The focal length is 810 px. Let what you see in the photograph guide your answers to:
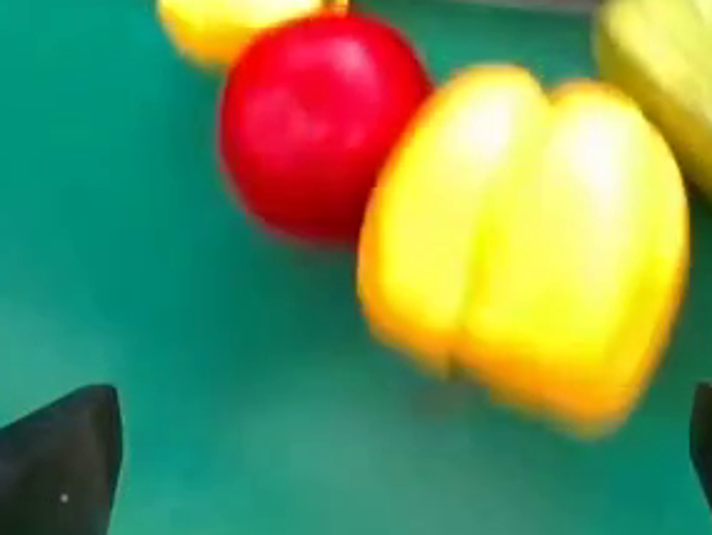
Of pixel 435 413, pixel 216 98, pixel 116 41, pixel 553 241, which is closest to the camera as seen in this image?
pixel 553 241

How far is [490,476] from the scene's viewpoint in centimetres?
24.1

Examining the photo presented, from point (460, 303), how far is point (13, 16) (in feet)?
0.92

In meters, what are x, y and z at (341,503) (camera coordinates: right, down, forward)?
(-0.005, 0.075, 0.257)

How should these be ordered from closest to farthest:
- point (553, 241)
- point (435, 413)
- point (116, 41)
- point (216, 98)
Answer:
point (553, 241) → point (435, 413) → point (216, 98) → point (116, 41)

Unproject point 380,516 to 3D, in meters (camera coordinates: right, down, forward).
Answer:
(0.008, 0.077, 0.251)

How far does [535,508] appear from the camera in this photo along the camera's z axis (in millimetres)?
234

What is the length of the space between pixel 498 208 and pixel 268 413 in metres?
0.12

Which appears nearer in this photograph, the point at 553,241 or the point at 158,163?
the point at 553,241

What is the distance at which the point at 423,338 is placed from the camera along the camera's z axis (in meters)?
0.19

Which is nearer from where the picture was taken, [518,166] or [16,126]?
[518,166]

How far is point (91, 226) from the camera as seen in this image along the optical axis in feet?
1.05

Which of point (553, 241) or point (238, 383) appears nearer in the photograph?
point (553, 241)

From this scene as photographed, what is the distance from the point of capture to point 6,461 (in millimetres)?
80

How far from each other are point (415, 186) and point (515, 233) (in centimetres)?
2.8

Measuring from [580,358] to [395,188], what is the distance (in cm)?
6.0

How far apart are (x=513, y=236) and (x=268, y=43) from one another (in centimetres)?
9.7

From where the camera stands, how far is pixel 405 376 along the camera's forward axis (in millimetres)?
258

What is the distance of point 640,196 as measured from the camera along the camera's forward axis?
183mm

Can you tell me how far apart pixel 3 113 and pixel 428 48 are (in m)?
0.20

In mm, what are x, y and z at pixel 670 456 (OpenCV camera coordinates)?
(87, 52, 224)

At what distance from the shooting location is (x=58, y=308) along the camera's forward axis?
319 millimetres

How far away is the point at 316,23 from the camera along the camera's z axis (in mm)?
232
